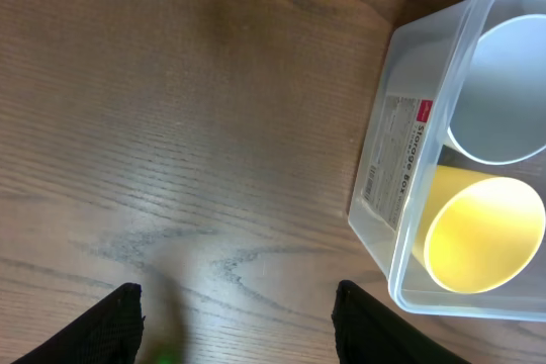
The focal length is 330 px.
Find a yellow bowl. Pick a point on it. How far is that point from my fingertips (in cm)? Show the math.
Where the fingertips would meet: at (227, 298), depth: about 9.5 cm
Yellow bowl: at (481, 231), depth: about 22.3 cm
Ahead = object depth - fingertip depth = 22.3 - 9.5 = 12.8 cm
Right of the fingertips: about 17.3 cm
Down from the fingertips: about 0.0 cm
Straight-line distance = sqrt(ahead^2 + right^2 + down^2) = sqrt(12.8^2 + 17.3^2 + 0.0^2) = 21.5 cm
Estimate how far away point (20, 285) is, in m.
0.288
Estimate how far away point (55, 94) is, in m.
0.241
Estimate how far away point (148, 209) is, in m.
0.273
